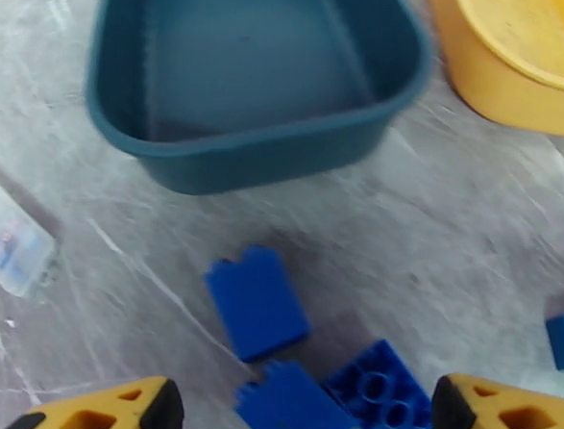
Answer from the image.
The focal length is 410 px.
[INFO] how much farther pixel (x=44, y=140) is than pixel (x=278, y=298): 68 millimetres
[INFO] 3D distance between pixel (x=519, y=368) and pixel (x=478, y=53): 172 millimetres
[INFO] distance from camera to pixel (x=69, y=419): 66 millimetres
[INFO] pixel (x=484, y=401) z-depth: 70 millimetres
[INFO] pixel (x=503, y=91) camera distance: 194 millimetres
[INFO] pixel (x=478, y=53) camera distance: 189 millimetres
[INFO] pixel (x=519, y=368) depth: 172 millimetres
